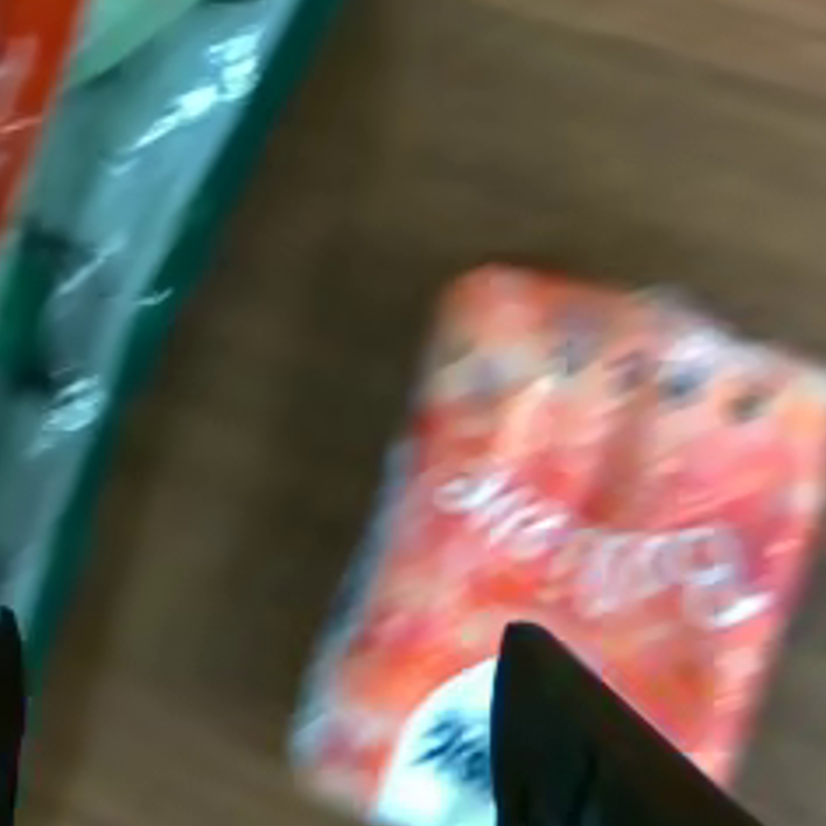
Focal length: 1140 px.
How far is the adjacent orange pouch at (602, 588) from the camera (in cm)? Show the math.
Actual span ~ 5.2 cm
Endpoints: (381, 509), (776, 651)
Apparent span = sqrt((776 - 381)**2 + (651 - 509)**2) = 420 px
Distance from the camera = focal length * actual span / apparent span = 1140 * 5.2 / 420 = 14.1 cm
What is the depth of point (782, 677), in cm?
16.6
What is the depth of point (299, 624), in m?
0.177
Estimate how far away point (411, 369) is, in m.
0.179
